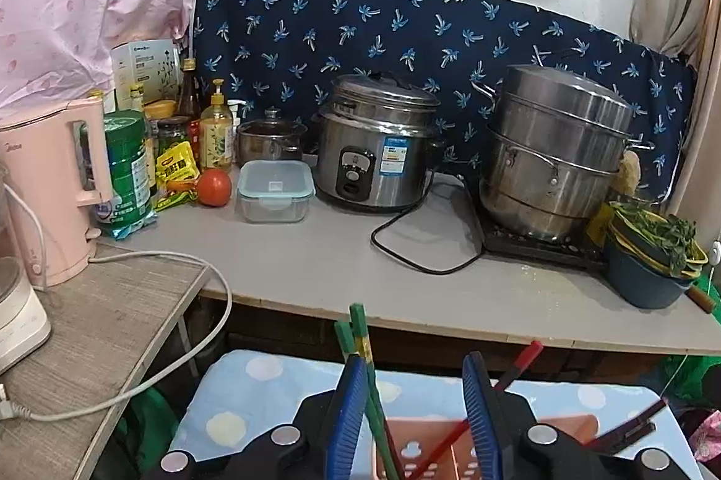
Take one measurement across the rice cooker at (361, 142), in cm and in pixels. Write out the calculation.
Real span ≈ 23.9 cm
Opposite edges: (318, 138), (434, 151)
Apparent span = √((434 − 318)² + (151 − 138)²) = 117 px
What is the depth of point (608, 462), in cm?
6.9
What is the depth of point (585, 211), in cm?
69.8
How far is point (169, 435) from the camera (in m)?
0.494
